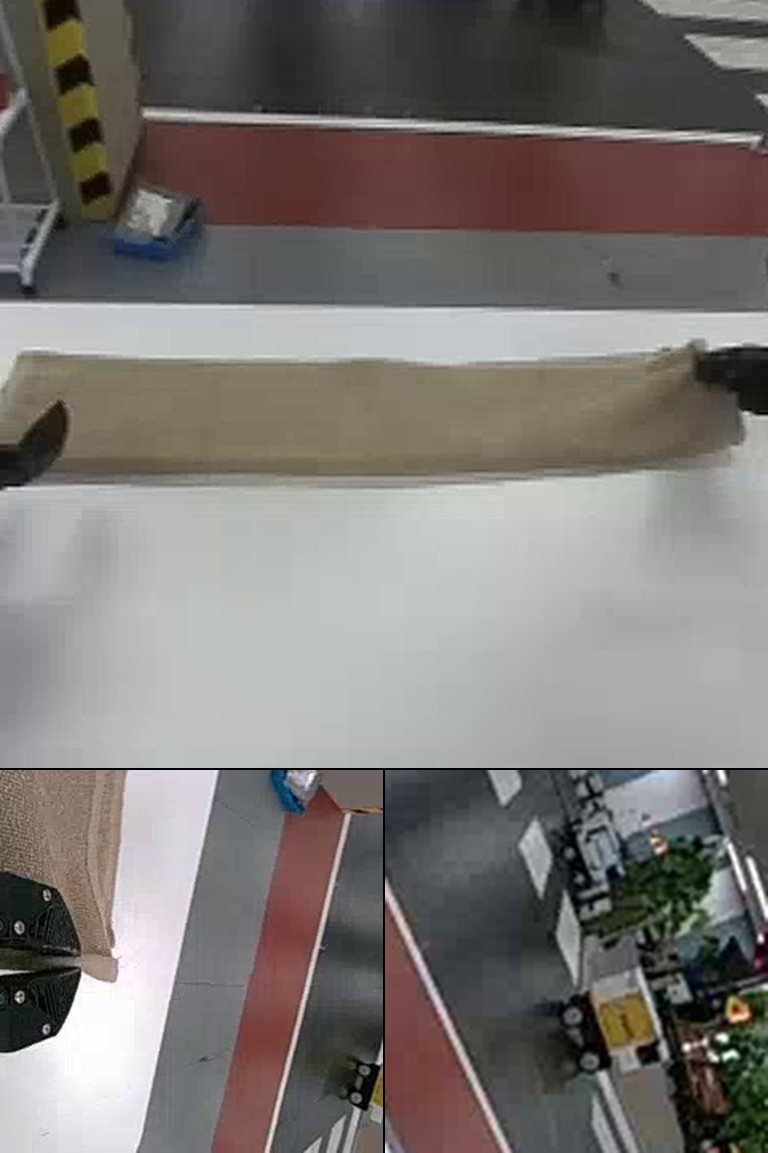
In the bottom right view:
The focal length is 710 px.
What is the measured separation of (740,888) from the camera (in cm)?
1210.2

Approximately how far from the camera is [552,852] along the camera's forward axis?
8.425 metres

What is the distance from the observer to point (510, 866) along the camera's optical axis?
5.753 meters

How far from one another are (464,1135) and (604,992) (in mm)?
2861

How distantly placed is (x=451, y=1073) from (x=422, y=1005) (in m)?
0.316

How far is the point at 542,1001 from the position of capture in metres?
5.187

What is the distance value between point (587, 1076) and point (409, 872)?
120.45 inches

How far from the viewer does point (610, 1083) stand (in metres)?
6.622

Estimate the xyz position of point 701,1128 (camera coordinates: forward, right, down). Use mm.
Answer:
(10292, 1670, 2324)

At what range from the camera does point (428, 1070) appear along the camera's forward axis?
268.8cm

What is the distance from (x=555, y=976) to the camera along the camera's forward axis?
6.134 metres

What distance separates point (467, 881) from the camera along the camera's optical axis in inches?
169.20

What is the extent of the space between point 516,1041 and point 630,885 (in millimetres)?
5429

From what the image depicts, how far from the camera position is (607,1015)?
5524 millimetres

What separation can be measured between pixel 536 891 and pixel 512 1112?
3.298 m

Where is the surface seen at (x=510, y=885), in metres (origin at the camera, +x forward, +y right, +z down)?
(5.487, -0.528, -0.593)

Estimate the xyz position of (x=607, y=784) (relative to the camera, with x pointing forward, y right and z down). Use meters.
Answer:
(12.620, 0.486, -3.087)
